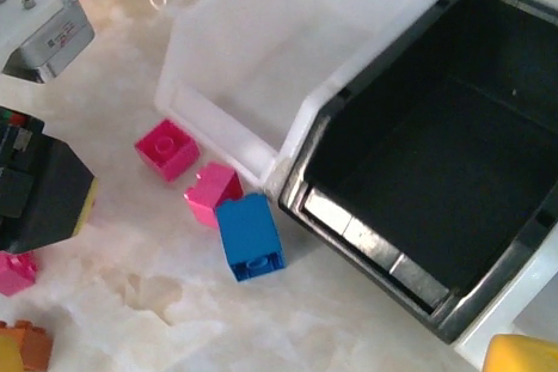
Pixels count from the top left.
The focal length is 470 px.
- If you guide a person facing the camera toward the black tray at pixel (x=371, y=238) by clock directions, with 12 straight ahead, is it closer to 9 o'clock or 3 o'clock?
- 9 o'clock.
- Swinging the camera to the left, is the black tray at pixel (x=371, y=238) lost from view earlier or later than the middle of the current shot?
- Earlier.
